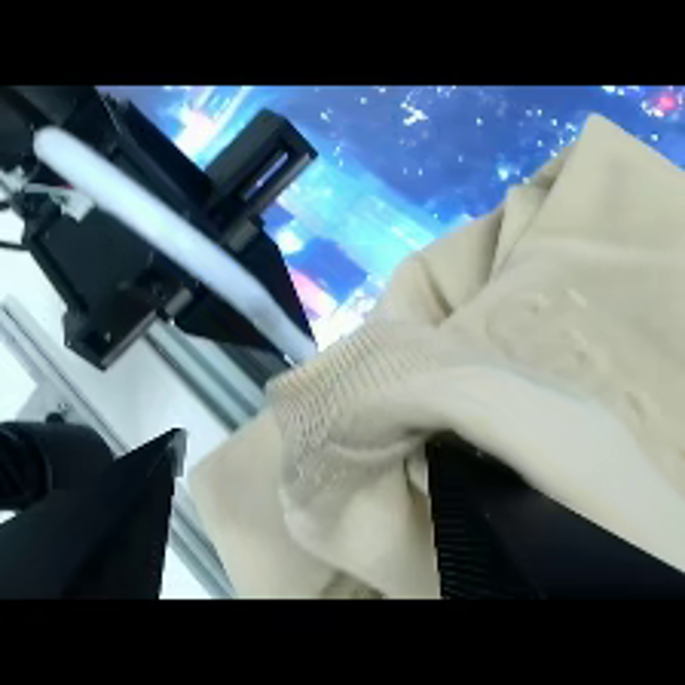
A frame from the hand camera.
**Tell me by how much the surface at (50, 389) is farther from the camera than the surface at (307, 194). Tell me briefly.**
Depth difference is 11 cm.

